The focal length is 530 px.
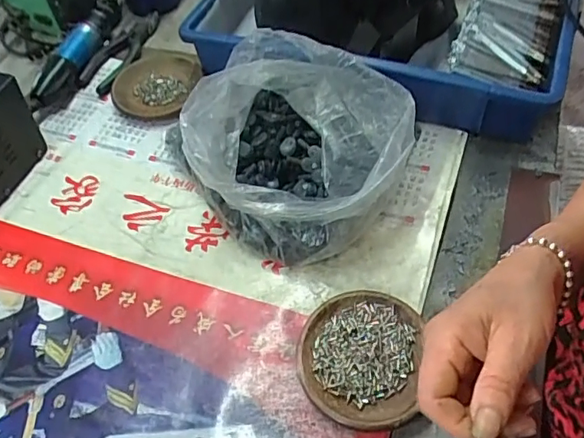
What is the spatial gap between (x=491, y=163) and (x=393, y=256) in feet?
0.524

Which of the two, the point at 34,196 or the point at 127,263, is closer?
the point at 127,263

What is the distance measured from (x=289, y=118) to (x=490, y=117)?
21.4 centimetres

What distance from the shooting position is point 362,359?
0.436 meters

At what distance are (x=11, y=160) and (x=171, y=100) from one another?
0.191 metres

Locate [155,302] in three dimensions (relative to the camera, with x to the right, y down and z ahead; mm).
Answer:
(-127, 79, 498)

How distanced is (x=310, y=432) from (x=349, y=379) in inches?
1.99

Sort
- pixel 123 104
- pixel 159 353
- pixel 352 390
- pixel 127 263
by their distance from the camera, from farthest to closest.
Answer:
pixel 123 104
pixel 127 263
pixel 159 353
pixel 352 390

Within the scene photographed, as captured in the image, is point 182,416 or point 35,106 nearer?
point 182,416

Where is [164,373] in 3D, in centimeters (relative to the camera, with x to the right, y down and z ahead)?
(-11.0, 13.3, 45.9)

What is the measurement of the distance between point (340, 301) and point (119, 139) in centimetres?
33.8

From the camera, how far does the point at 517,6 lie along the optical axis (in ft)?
1.952

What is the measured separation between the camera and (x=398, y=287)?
48.3 centimetres

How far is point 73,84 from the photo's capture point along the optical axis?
0.652 metres

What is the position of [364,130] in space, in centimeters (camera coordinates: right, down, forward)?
(7.1, -8.7, 52.3)

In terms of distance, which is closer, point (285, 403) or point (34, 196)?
point (285, 403)

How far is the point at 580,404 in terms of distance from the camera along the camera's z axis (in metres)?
0.328

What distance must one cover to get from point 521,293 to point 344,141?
0.248m

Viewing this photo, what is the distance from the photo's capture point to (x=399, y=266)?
49.8cm

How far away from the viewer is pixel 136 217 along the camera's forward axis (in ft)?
1.831

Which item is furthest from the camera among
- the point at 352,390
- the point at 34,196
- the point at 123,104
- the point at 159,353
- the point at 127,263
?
the point at 123,104

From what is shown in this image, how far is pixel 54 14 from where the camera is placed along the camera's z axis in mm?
695

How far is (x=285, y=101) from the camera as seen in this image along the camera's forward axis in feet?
1.859
